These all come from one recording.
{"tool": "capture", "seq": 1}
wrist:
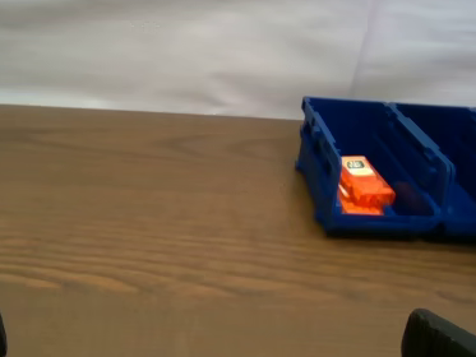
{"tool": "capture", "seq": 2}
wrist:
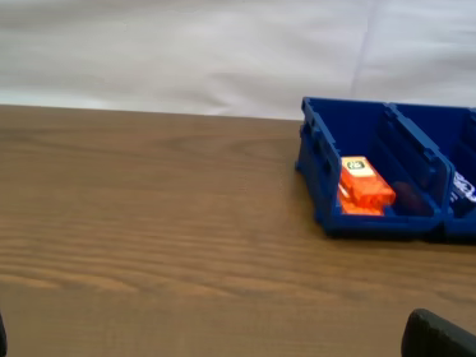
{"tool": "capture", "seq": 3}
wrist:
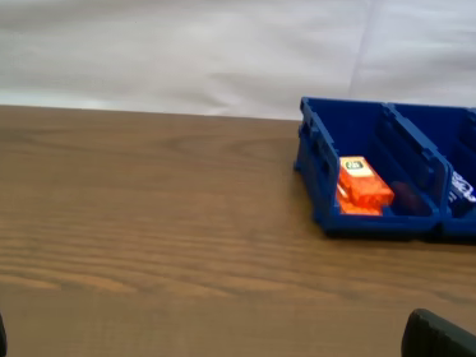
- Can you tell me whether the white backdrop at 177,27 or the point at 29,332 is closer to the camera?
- The point at 29,332
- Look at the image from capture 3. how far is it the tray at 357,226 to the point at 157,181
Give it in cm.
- 21.0 cm
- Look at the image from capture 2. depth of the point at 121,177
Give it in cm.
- 45.1 cm
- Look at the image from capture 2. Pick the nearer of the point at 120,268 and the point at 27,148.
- The point at 120,268
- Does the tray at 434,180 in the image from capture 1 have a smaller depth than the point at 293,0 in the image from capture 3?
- Yes
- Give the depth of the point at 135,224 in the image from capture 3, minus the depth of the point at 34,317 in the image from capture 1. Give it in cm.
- 10.2 cm
